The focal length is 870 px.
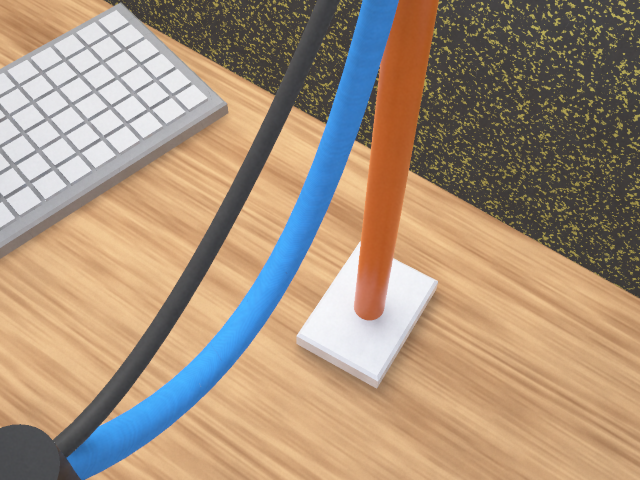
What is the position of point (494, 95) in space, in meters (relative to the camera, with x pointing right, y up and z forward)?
(0.154, 0.127, 0.765)

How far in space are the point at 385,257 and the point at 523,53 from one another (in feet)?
1.08

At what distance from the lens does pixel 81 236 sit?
1.844 ft

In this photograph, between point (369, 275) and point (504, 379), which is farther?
point (504, 379)

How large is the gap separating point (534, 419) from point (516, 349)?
44 millimetres

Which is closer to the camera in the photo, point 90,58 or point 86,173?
point 86,173

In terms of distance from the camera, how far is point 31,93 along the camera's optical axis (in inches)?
23.68

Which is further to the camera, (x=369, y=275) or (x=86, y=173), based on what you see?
(x=86, y=173)

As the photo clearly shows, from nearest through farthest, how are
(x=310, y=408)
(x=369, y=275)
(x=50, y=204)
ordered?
(x=369, y=275) → (x=310, y=408) → (x=50, y=204)

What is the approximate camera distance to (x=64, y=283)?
54.4cm

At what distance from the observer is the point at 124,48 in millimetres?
629

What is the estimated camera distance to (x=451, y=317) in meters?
0.54

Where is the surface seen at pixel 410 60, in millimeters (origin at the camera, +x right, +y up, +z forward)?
(34, 68, 328)

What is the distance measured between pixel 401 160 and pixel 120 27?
0.33 meters

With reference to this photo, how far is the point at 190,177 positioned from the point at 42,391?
0.560 ft

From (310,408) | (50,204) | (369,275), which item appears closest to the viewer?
(369,275)

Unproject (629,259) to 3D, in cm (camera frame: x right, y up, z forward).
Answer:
(29.1, -1.8, 81.7)

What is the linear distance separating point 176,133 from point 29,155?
9.7 cm

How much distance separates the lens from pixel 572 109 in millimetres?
721

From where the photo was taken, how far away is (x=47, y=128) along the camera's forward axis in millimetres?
586

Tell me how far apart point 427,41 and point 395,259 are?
0.772 ft

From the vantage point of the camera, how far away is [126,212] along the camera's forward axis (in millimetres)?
572

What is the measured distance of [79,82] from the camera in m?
0.61
